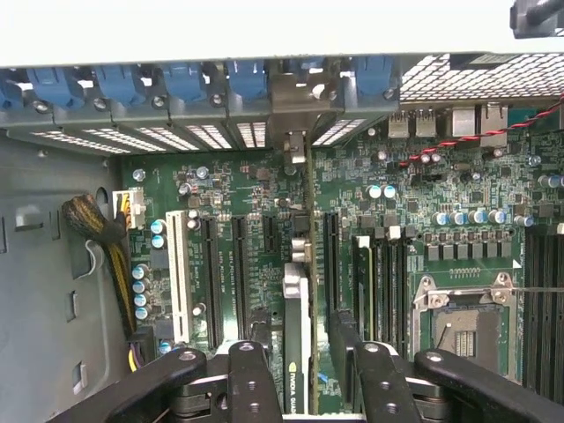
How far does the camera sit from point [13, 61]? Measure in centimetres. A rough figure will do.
The depth is 8 centimetres.
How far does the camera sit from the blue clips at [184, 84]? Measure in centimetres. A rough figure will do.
The depth is 11 centimetres.
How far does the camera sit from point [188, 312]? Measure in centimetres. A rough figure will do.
The depth is 23 centimetres.
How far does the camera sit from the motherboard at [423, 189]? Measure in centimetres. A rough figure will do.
The depth is 24 centimetres.
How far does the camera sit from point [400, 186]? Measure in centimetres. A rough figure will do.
The depth is 24 centimetres.
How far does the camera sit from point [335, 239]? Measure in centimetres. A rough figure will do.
The depth is 23 centimetres.
